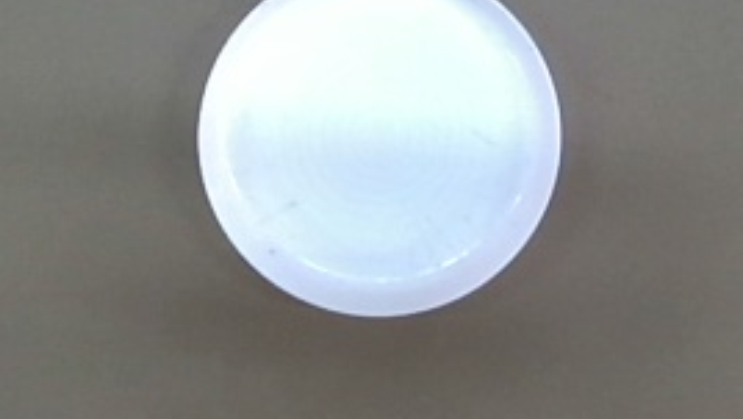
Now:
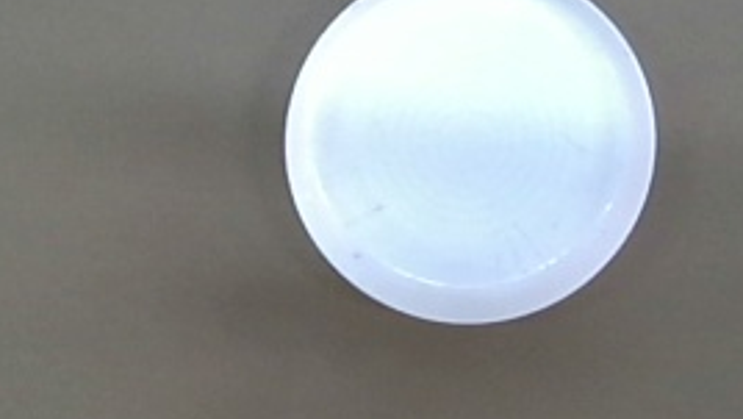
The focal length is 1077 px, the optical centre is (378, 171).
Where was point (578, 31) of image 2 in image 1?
[483, 28]
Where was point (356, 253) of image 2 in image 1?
[271, 249]
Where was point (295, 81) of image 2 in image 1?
[207, 79]
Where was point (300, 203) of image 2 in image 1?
[215, 201]
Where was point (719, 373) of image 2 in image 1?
[628, 359]
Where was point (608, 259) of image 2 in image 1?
[518, 250]
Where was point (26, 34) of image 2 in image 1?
out of view
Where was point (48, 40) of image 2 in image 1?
out of view
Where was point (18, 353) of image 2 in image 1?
out of view
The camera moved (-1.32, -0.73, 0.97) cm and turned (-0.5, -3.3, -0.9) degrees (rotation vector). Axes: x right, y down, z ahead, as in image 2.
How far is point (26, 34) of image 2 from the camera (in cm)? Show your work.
Same point in image 1: out of view, so can't triangulate
Depth ≈ 54.9 cm
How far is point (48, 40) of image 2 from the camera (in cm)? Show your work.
Same point in image 1: out of view, so can't triangulate
Depth ≈ 55.0 cm
